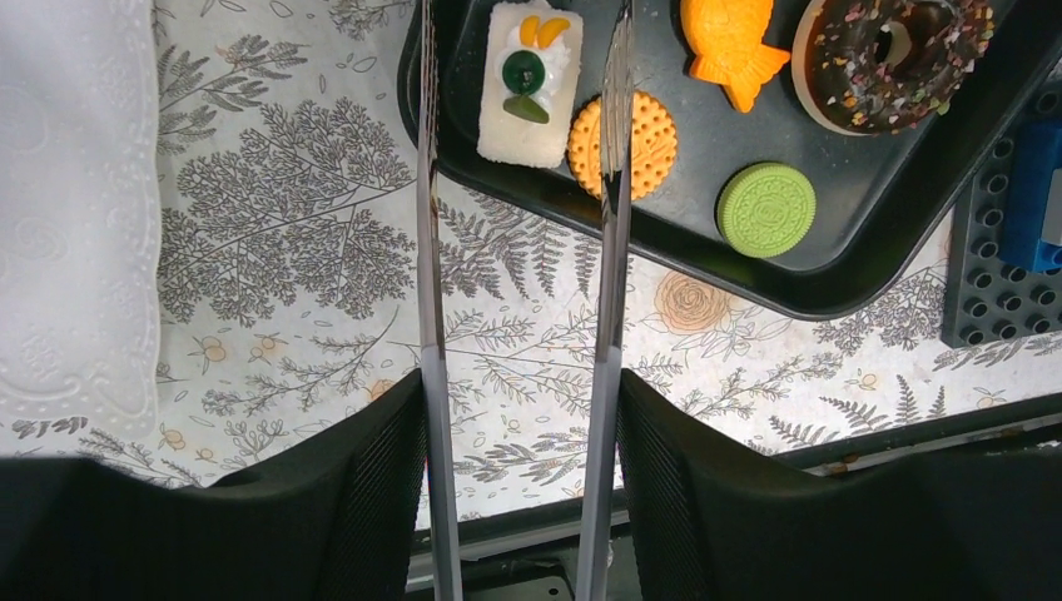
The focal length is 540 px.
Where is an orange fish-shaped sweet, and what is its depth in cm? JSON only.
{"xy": [739, 63], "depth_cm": 21.8}
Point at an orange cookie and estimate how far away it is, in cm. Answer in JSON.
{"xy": [654, 137], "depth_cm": 23.2}
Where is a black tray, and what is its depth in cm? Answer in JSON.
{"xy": [891, 180], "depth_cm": 25.1}
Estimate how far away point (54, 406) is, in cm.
27.5
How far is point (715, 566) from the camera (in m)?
0.062
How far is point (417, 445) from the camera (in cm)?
11.6
